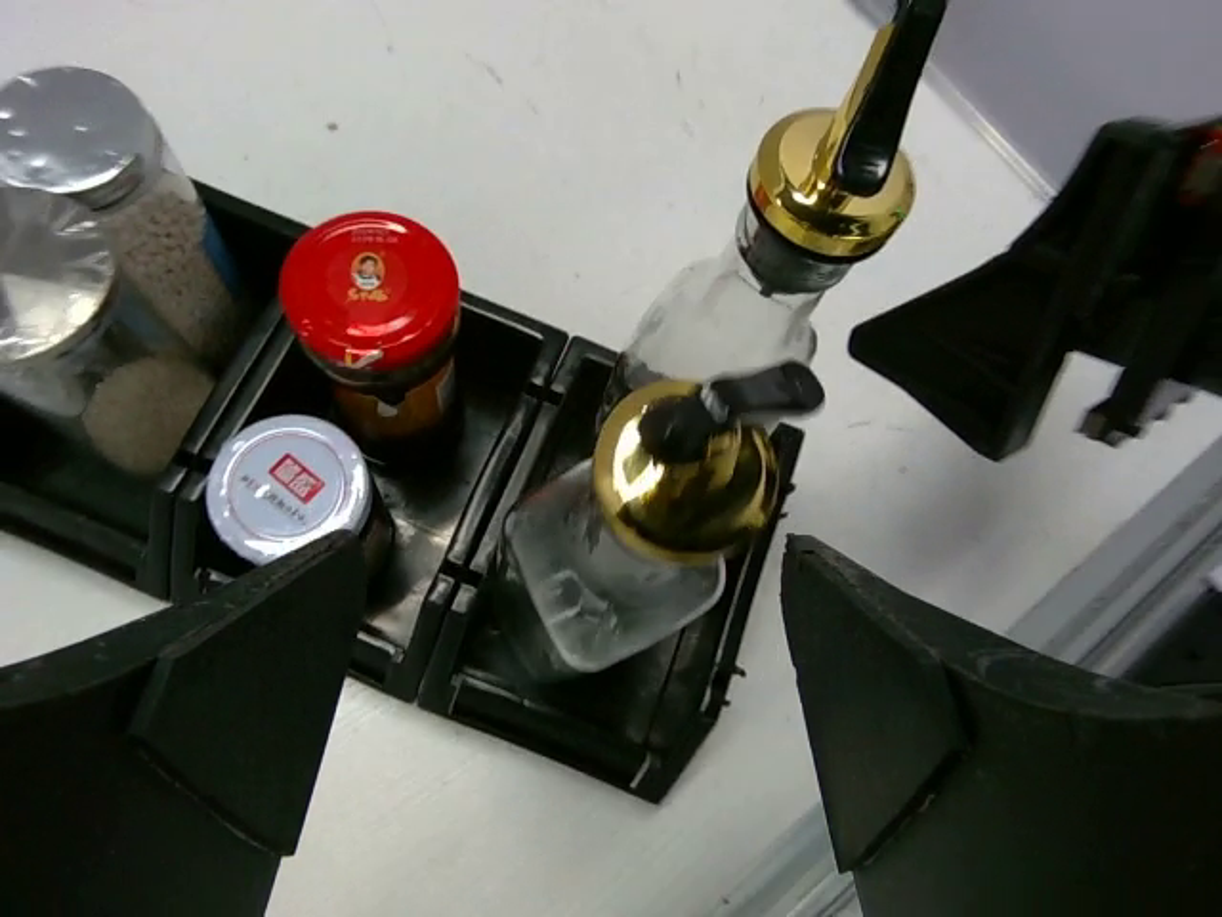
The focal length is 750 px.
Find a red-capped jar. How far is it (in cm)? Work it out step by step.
Location: (367, 277)
Opposite edges: (306, 351), (459, 303)
Span in pixels = sqrt((459 - 306)^2 + (351 - 303)^2) = 160 px
Physical span ≈ 5.9 cm
Distance = focal length * physical span / span in pixels = 750 * 5.9 / 160 = 27.7 cm
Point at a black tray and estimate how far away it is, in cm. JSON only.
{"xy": [631, 725], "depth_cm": 37.2}
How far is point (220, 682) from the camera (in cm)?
9.4
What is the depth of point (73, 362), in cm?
25.2
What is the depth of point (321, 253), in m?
0.28
